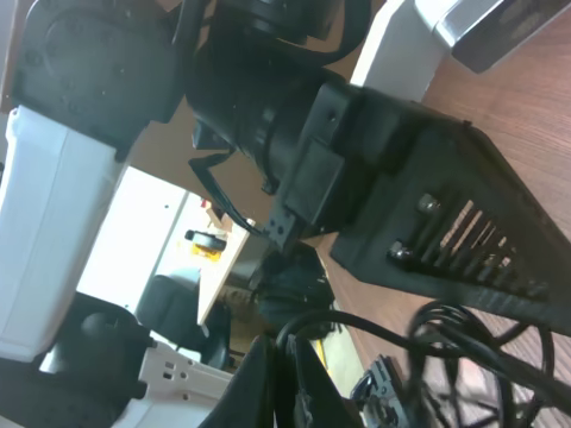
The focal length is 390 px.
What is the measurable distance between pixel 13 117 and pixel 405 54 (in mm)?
177

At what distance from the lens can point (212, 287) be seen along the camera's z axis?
2183 mm

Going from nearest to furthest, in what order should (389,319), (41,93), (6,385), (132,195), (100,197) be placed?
(41,93) < (100,197) < (6,385) < (389,319) < (132,195)

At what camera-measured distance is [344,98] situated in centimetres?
11.9

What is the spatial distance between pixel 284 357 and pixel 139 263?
104.70 inches

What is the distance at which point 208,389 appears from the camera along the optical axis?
33.1 centimetres

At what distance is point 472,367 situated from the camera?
0.439 meters

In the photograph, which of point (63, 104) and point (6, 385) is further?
point (6, 385)

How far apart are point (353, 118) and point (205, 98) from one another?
95 mm

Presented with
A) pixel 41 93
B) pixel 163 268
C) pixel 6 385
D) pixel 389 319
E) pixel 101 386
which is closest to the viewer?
pixel 41 93

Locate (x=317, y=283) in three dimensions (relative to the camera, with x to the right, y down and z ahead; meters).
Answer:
(0.180, 0.398, 2.209)

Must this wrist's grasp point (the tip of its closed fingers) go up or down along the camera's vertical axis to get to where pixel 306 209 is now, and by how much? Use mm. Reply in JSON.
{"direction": "up", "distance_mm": 36}

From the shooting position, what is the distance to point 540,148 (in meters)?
0.462

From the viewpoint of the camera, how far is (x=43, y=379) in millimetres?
257

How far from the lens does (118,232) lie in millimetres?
2422

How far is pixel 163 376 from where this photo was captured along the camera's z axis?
31.8 cm

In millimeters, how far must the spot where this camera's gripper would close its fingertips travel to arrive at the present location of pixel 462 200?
78

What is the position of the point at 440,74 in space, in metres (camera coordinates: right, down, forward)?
(0.288, -0.259, 0.712)

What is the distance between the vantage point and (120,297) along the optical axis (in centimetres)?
263.7

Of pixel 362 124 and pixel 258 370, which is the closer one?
pixel 258 370

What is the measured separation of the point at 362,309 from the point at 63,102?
595mm

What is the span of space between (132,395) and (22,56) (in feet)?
0.794

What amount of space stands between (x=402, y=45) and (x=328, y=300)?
2171mm

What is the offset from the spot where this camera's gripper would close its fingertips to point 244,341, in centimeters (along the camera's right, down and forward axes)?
(-26.9, 80.6, 243.7)

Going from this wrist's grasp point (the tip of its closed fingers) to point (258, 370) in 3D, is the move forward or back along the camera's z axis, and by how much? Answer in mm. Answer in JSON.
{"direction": "back", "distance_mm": 23}

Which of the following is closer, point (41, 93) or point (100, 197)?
point (41, 93)

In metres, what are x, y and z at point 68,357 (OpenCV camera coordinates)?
(-0.158, 0.104, 0.278)
